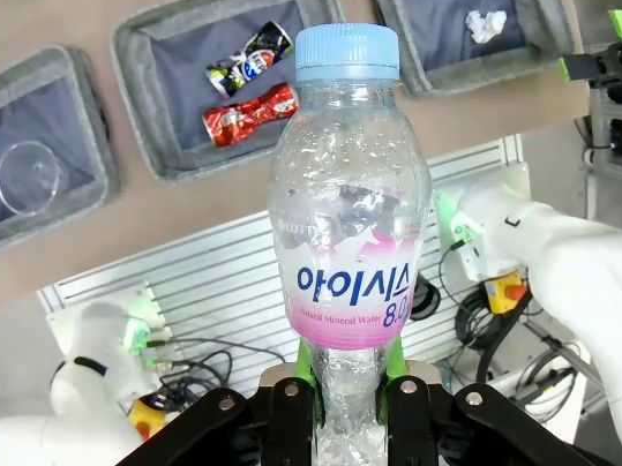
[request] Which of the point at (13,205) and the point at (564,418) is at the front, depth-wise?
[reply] The point at (13,205)
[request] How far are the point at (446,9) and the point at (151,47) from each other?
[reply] ~434 mm
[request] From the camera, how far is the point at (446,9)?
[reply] ~553 mm
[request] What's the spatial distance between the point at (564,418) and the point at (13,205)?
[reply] ~1414 mm
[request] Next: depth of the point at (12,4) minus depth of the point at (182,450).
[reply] ~350 mm
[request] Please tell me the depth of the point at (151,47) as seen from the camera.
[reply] ~499 mm
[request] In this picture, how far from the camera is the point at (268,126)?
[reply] ~566 mm
